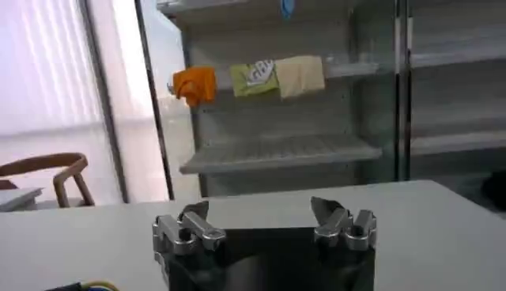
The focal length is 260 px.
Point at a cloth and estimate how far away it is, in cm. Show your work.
Pixel: (299, 69)
Endpoints: (278, 80), (323, 71)
Span in pixels = sqrt((323 - 278)^2 + (80 - 71)^2) = 46 px
Physical span ≈ 18.8 cm
Depth = focal length * physical span / span in pixels = 260 * 18.8 / 46 = 106.3 cm
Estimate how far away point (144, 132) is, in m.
1.821
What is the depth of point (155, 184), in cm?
189.6
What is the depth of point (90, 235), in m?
0.523
